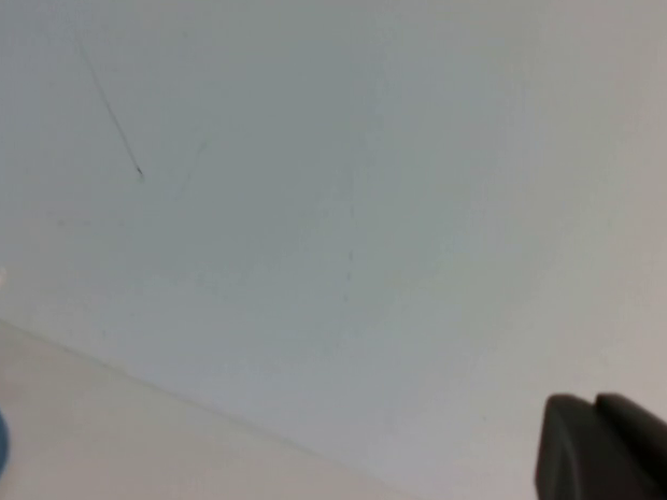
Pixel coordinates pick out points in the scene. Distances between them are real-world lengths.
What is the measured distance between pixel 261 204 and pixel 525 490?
407 mm

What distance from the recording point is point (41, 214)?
60.2 centimetres

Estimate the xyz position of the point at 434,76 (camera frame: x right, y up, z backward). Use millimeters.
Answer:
(84, 144, -549)

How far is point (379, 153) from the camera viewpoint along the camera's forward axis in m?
0.571

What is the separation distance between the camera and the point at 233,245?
0.606 meters

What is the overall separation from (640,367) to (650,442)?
0.588 meters

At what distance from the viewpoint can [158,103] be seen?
0.568 metres

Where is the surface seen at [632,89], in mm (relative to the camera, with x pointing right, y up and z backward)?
(246, 132, -548)

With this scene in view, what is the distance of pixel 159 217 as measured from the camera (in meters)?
0.600

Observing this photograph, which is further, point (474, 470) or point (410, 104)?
point (474, 470)

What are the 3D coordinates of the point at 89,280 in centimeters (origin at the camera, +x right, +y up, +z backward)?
(-23.0, -2.9, -61.9)

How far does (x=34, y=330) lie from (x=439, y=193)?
1.335 feet

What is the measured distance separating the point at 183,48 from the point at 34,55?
0.128m

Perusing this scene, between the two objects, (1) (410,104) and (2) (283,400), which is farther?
(2) (283,400)

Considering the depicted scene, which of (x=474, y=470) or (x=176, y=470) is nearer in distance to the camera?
(x=176, y=470)

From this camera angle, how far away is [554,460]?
0.354 ft

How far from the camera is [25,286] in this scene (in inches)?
24.48

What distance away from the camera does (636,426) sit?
10.0cm

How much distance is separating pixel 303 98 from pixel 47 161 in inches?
9.30

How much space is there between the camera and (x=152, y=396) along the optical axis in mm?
637

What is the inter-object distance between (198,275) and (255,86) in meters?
0.184
